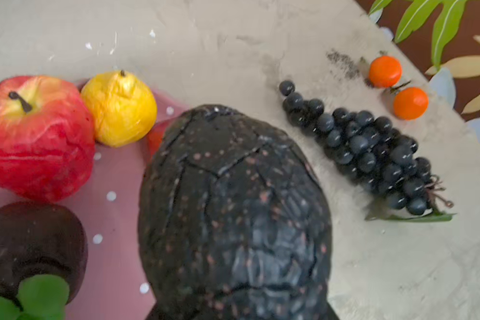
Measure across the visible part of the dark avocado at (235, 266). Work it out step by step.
Real size ≈ 4.6 cm
Edge pixels: (142, 266), (331, 266)
Size in the image = 331 − 142 = 189 px
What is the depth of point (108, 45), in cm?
33.8
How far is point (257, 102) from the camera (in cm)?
37.1
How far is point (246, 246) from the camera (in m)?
0.07
